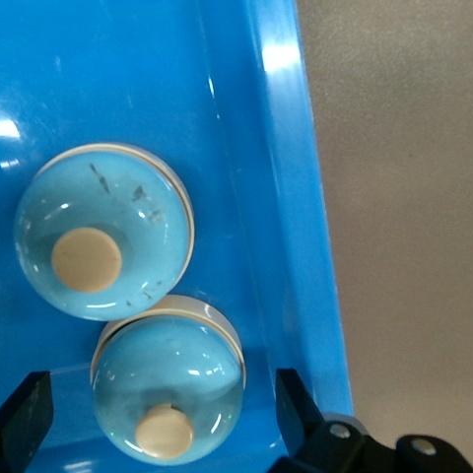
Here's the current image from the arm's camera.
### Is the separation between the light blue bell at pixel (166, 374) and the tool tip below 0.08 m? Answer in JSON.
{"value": true}

